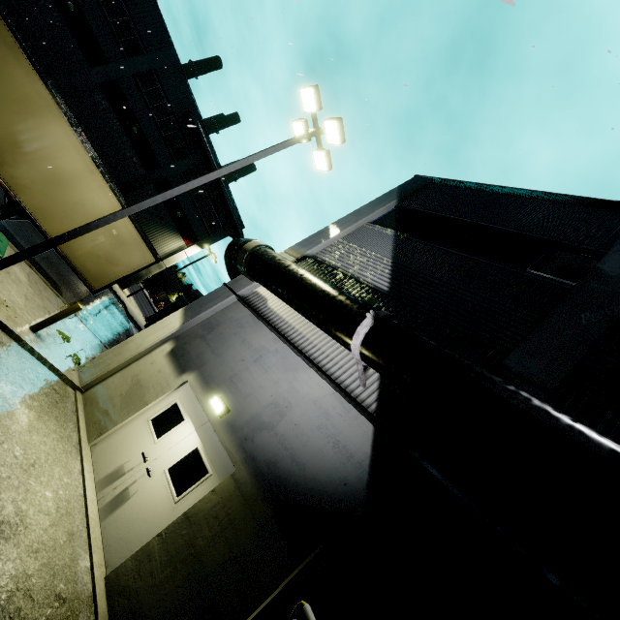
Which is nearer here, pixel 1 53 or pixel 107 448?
pixel 107 448

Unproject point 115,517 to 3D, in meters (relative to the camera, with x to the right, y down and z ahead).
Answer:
(-3.63, 3.88, 5.79)

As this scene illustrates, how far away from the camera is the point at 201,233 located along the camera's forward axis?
34.7 meters

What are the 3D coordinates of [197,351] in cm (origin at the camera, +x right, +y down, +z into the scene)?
(-318, 116, 873)

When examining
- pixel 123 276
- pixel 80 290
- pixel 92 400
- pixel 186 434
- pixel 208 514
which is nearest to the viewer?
pixel 208 514

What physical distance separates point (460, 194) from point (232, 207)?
27.2 m

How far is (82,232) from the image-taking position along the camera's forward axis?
24.7ft

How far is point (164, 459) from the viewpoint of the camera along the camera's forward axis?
21.3 ft

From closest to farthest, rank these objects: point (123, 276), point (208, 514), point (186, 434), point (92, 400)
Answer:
point (208, 514) → point (186, 434) → point (92, 400) → point (123, 276)

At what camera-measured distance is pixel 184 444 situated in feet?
21.8

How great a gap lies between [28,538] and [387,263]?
9657 mm

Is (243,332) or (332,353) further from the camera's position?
(243,332)

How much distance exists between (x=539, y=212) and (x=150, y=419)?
12920 mm

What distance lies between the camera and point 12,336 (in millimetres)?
7043

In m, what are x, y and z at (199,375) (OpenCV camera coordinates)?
(-2.86, 1.69, 8.00)

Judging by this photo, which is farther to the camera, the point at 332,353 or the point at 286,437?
the point at 332,353

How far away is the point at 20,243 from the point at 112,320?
8192 millimetres

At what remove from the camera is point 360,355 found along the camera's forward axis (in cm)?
584

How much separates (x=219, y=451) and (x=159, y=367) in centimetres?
348

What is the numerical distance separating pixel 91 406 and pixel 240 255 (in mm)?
5602

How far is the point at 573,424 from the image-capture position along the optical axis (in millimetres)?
3730

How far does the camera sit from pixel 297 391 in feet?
22.7

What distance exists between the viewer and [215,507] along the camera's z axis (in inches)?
215
